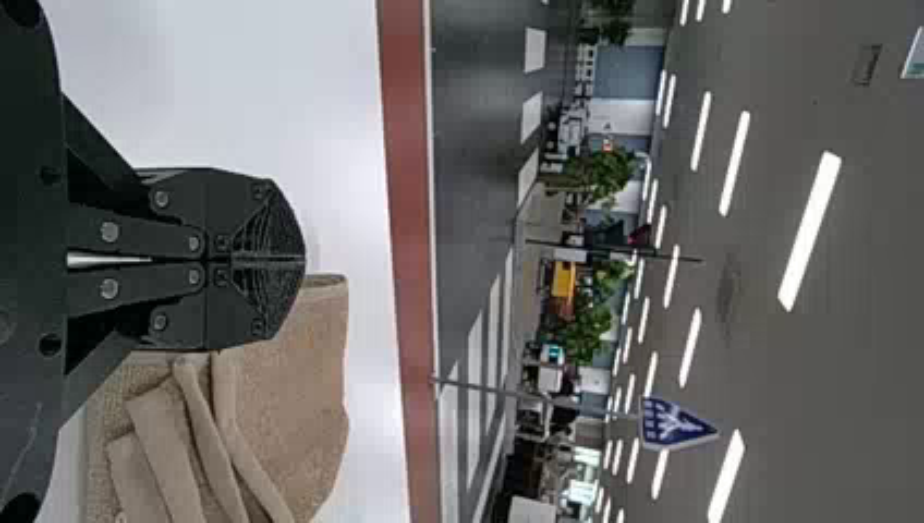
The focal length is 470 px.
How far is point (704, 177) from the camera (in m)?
7.24
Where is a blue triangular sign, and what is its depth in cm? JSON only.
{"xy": [674, 430], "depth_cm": 309.4}
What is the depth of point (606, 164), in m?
9.09
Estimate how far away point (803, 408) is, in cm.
341.3
